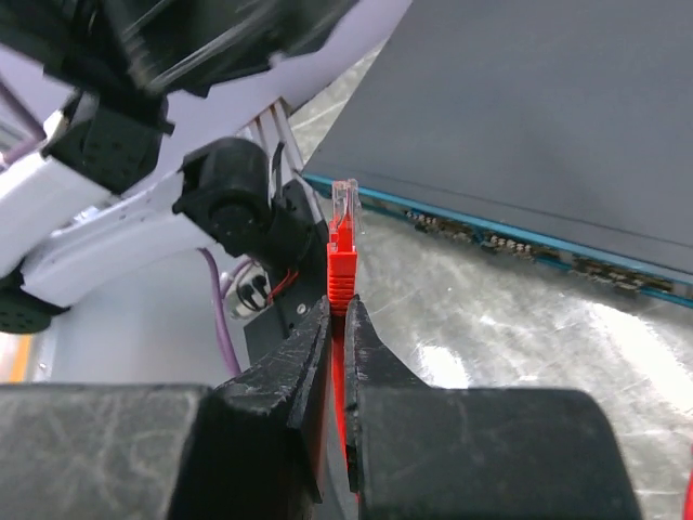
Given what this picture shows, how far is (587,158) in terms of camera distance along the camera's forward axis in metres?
0.29

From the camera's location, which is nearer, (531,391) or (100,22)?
(531,391)

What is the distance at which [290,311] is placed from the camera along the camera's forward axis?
16.63 inches

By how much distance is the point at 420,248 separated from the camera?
1.266 ft

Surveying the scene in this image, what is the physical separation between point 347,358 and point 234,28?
13.9cm

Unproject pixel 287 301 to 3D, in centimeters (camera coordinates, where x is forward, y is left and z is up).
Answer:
(43.1, 6.8, -4.4)

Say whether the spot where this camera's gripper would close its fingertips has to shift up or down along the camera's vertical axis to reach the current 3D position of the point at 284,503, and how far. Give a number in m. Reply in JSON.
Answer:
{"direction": "down", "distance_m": 0.019}

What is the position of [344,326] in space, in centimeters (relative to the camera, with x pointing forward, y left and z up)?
(13.1, 0.3, -2.1)

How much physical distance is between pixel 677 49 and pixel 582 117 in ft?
0.24

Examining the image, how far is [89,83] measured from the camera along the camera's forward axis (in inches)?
10.19

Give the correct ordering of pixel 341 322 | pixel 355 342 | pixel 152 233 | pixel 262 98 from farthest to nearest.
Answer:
1. pixel 262 98
2. pixel 152 233
3. pixel 341 322
4. pixel 355 342

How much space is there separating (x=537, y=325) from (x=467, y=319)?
52 mm

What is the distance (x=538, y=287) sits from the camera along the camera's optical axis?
1.028 ft

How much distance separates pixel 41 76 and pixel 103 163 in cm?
31.9

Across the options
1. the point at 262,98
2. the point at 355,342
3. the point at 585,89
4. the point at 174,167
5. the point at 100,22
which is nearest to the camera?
the point at 355,342

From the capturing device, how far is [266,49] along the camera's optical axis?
0.660 feet

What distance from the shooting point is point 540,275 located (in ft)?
1.04

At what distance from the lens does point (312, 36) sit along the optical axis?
0.609 ft

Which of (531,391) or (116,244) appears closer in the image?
(531,391)

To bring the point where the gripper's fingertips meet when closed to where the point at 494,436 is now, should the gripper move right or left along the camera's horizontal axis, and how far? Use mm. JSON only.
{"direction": "right", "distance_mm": 16}

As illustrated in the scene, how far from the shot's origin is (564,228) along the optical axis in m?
0.28

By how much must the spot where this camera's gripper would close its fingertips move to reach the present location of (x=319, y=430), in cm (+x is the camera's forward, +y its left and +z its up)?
(-6.6, 0.1, -1.5)

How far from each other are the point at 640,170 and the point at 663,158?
0.55 inches

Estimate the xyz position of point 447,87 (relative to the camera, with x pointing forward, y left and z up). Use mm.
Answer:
(400, -88, 161)

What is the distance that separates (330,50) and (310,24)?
47.3 centimetres

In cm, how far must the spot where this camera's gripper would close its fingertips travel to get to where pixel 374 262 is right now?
25.9

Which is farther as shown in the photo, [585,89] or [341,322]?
[585,89]
